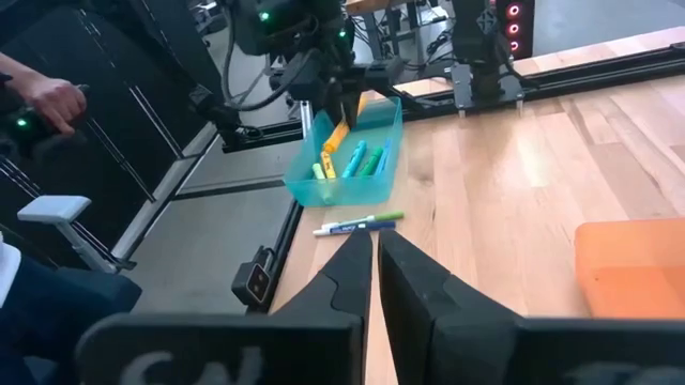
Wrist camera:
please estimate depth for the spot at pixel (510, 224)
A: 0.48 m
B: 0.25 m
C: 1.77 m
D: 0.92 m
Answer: A: 0.48 m
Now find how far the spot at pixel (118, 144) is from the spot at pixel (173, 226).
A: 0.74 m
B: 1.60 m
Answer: A: 0.74 m
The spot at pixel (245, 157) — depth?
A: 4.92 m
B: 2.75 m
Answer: B: 2.75 m
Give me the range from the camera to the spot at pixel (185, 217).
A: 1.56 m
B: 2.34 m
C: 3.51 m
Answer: B: 2.34 m
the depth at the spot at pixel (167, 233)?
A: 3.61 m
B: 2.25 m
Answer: B: 2.25 m
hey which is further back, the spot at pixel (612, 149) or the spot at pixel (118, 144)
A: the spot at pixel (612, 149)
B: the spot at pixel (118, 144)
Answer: B: the spot at pixel (118, 144)
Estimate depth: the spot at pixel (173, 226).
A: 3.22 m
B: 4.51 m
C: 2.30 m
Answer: C: 2.30 m
